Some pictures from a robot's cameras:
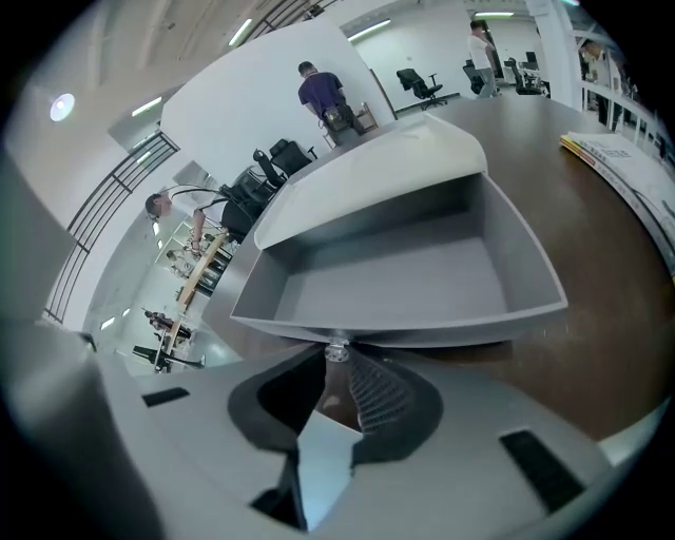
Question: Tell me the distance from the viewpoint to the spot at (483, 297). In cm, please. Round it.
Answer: Roughly 9 centimeters

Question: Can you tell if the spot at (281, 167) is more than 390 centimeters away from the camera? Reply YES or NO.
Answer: NO

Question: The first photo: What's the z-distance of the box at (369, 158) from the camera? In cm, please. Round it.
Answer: Roughly 15 centimeters

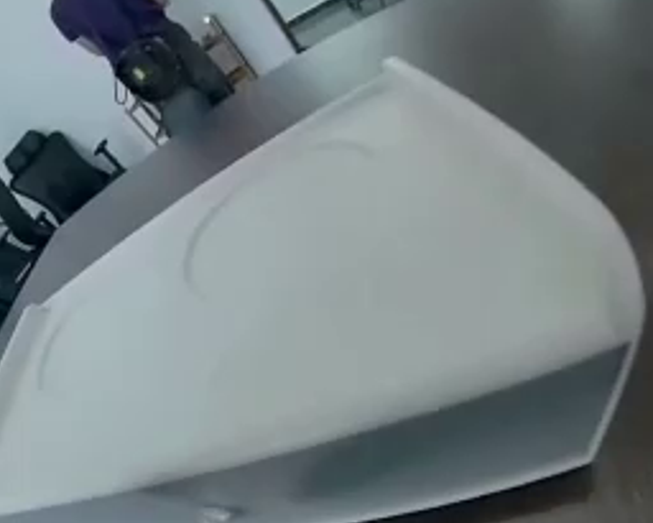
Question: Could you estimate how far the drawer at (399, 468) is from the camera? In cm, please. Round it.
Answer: Roughly 9 centimeters

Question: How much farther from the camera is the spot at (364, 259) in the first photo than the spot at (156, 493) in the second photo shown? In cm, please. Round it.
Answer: 8 centimeters

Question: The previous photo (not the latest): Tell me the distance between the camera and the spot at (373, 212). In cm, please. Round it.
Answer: Roughly 17 centimeters

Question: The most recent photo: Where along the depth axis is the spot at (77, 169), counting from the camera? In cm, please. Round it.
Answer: Roughly 235 centimeters

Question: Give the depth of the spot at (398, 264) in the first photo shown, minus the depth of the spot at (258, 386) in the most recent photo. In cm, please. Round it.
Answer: 5 centimeters

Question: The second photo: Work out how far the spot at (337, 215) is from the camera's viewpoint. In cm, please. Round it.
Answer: Roughly 12 centimeters

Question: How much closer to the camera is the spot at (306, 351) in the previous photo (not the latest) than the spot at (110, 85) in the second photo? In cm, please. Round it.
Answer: 215 centimeters

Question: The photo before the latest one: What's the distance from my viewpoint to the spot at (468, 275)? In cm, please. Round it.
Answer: Roughly 10 centimeters

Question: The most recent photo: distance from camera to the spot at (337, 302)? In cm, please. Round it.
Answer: Roughly 10 centimeters

